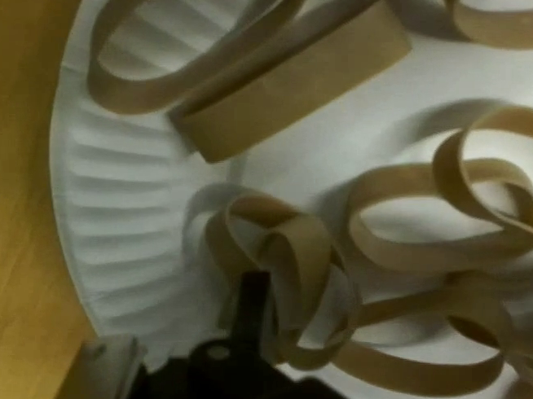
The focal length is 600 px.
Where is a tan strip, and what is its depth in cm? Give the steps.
Position in the image: (286, 89)
Edges: (192, 140), (401, 26)
Apparent size = √((401 − 192)² + (140 − 26)²) = 238 px
True size ≈ 5.9 cm
Depth = focal length × true size / apparent size = 600 × 5.9 / 238 = 14.9 cm
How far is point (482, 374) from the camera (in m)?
0.182
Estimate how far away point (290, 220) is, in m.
0.164
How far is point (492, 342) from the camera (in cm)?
17.5
